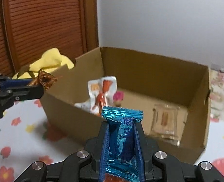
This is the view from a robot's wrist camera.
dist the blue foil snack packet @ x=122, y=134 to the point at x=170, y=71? 28.7 cm
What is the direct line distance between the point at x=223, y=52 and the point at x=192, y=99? 179.3 cm
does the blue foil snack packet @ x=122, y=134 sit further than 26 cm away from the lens no
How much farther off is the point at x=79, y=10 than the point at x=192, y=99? 80.2 cm
